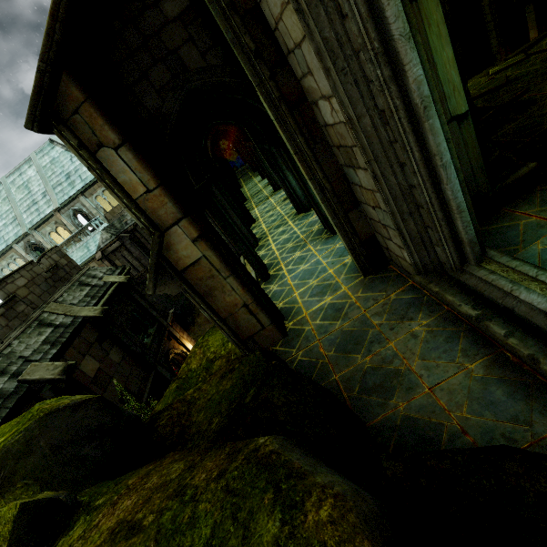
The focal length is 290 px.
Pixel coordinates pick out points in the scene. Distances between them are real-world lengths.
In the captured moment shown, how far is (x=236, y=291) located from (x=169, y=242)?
4.90 ft

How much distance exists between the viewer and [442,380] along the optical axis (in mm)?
3724

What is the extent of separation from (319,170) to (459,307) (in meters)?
2.99

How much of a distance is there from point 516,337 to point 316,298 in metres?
3.78

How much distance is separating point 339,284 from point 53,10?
616 cm

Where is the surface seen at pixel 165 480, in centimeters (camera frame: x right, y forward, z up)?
(-101, 270, -192)

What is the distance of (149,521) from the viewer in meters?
2.17

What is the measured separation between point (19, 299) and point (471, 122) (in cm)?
1700

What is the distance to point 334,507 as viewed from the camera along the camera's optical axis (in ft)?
5.51

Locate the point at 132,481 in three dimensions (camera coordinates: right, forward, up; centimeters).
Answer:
(-148, 305, -219)

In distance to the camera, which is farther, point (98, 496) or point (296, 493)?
point (98, 496)

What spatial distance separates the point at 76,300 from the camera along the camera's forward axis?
14849 millimetres

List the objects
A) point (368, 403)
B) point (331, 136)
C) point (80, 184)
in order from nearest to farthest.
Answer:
point (368, 403) < point (331, 136) < point (80, 184)

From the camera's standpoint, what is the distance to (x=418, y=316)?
469 cm

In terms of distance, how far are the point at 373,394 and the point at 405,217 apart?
2.61m

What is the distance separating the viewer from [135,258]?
3026 cm

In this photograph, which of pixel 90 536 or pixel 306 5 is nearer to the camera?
pixel 90 536

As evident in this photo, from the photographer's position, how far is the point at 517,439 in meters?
2.91

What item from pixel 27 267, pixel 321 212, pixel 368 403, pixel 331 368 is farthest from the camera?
pixel 27 267

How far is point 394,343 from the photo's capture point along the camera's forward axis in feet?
14.9

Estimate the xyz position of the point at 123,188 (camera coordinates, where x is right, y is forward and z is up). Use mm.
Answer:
(-2321, 4484, 1309)

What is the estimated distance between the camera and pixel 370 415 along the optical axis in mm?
3908

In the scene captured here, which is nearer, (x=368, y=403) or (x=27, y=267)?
(x=368, y=403)
